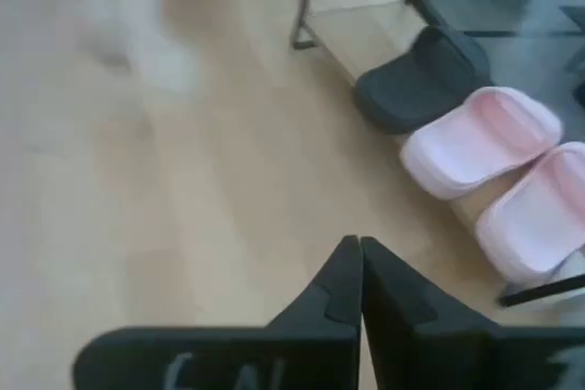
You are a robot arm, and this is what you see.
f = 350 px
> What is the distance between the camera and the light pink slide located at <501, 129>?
I'd say 39.2 centimeters.
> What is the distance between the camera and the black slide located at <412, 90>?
I'd say 38.2 centimeters.
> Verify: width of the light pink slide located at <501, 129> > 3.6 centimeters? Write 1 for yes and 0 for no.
1
